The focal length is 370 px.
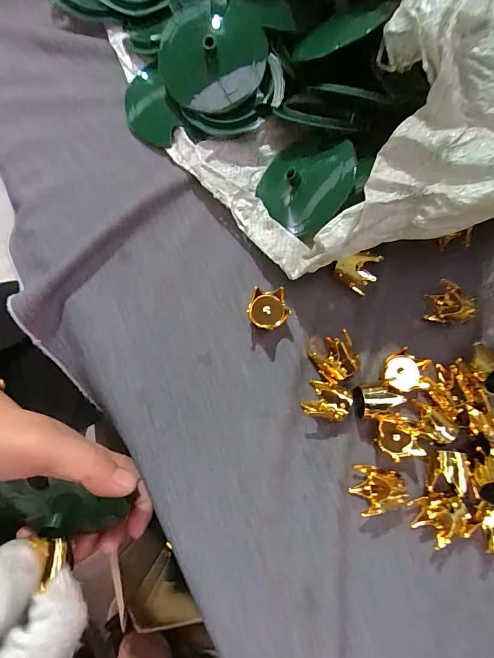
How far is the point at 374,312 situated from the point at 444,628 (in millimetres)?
199

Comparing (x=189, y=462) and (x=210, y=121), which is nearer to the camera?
(x=189, y=462)

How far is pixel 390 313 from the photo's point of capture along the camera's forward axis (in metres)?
0.268

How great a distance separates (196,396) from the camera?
0.249 metres

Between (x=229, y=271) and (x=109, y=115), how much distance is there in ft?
0.540

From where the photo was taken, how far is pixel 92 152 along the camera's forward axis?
28.9 centimetres

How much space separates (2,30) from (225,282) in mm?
277

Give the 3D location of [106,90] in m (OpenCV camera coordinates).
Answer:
(-0.112, -0.191, 0.297)

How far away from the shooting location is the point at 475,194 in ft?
0.589

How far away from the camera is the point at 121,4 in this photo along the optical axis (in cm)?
29.5

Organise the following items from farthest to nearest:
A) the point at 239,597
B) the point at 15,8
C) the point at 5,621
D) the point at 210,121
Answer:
1. the point at 15,8
2. the point at 210,121
3. the point at 239,597
4. the point at 5,621

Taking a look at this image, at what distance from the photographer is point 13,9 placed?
0.304 meters

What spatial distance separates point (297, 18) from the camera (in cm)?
27.2

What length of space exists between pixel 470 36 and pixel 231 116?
0.486ft

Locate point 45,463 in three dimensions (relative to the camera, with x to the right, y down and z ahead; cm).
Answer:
(-10.4, 7.0, 19.2)

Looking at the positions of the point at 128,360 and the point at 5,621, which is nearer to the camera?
the point at 5,621

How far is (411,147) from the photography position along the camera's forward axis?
185 mm

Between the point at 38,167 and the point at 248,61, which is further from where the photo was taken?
the point at 248,61

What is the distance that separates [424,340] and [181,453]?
0.606 ft

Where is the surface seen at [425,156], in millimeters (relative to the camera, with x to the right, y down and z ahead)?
(90, -88, 188)

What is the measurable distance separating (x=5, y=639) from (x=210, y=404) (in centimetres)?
15.4

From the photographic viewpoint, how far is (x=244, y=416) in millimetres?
246

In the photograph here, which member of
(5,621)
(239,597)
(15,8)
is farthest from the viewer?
(15,8)
